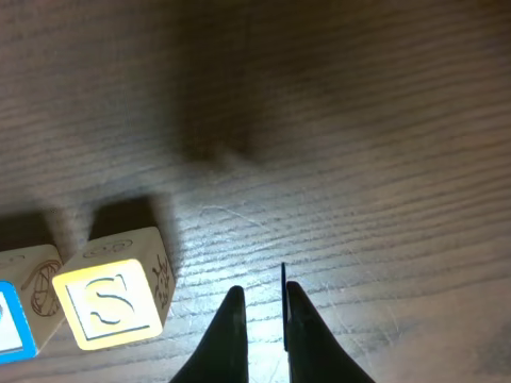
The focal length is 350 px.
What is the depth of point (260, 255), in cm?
14.8
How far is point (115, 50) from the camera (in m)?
0.124
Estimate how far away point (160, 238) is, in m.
0.140
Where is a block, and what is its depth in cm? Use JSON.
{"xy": [115, 283], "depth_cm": 11.4}
